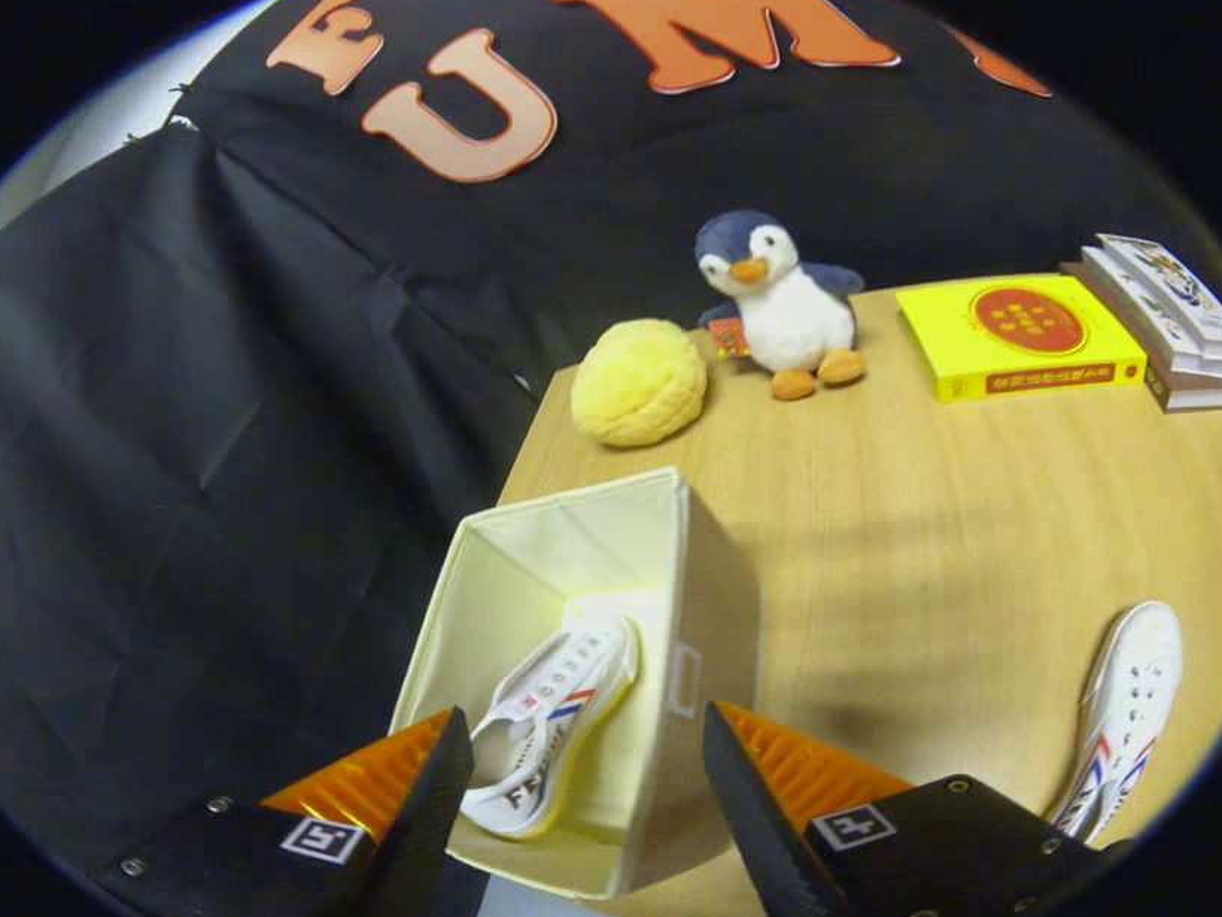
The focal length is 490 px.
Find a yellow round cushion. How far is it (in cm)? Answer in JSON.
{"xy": [637, 382], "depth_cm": 47.6}
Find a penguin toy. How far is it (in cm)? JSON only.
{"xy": [780, 309], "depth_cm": 40.9}
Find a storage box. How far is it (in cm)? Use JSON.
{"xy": [702, 616], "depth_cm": 24.8}
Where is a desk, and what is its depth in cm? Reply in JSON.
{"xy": [920, 556], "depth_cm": 30.2}
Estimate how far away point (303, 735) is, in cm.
68.1
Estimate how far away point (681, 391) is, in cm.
48.0
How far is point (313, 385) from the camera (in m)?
0.793
